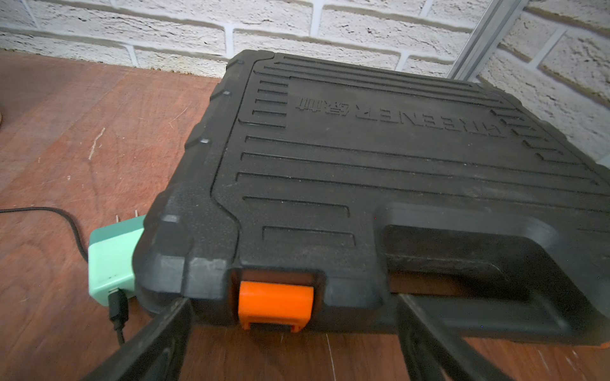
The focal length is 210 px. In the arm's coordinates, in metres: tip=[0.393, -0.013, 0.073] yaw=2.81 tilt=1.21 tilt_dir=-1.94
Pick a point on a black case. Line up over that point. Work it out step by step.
Black case: pixel (348, 172)
Going straight down, the gripper lands at: (295, 312)
Error right in the picture ≈ 0.033 m
Error up in the picture ≈ 0.075 m
Picture right, in the arm's axes = (cos(yaw), sin(yaw)) = (cos(2.81), sin(2.81)) = (-0.946, 0.326)
Picture up, in the arm's axes = (-sin(yaw), cos(yaw)) = (-0.326, -0.946)
Move = error right × picture right + error up × picture up = 0.033 × (-0.946, 0.326) + 0.075 × (-0.326, -0.946) = (-0.056, -0.060) m
Goal = tip + move = (0.393, -0.013) + (-0.056, -0.060) = (0.337, -0.073) m
Distance to move = √((-0.056)² + (-0.060)²) = 0.082 m
Lined up to begin with (within 0.02 m)? 0.082 ≥ 0.02, so no
